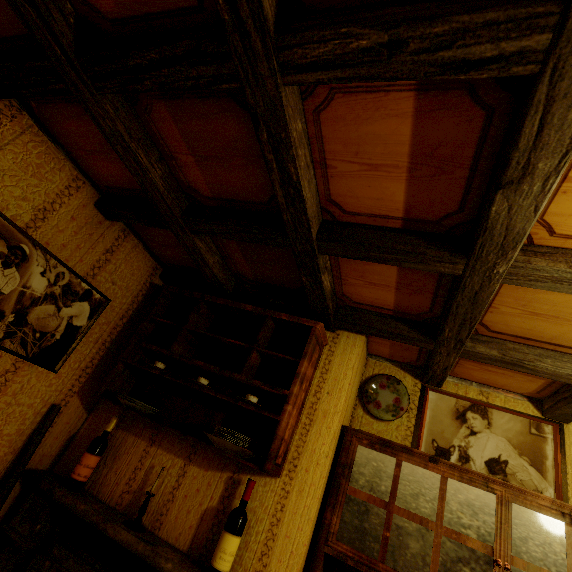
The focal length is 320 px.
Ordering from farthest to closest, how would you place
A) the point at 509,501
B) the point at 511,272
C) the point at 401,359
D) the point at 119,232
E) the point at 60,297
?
the point at 401,359 → the point at 119,232 → the point at 60,297 → the point at 509,501 → the point at 511,272

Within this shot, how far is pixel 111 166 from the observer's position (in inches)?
76.9

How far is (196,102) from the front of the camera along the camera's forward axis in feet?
4.38

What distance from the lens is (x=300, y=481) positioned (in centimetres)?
194

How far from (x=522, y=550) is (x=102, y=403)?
2839mm

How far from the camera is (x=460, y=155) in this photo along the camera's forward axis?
1110mm

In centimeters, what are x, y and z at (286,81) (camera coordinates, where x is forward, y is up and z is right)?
(101, 65, 0)

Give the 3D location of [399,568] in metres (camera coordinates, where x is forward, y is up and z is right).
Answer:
(1.69, -1.49, 0.60)

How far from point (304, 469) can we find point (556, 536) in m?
1.34

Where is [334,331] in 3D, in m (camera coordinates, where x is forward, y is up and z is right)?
(2.44, -0.34, 0.37)

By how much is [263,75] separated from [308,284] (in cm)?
121

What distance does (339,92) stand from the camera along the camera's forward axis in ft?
3.56

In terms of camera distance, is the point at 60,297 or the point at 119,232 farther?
the point at 119,232

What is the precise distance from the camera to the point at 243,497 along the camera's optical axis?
1848mm

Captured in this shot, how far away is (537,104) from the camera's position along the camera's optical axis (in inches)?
31.7

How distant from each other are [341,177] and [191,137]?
74 cm

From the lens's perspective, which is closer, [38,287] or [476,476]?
[476,476]

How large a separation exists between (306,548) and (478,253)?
5.92ft

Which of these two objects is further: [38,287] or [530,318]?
[38,287]

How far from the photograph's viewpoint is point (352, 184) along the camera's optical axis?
4.56ft

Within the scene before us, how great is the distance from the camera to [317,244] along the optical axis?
5.40 ft

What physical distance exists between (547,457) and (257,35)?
2959mm

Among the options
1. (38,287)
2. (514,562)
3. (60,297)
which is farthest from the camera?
(60,297)
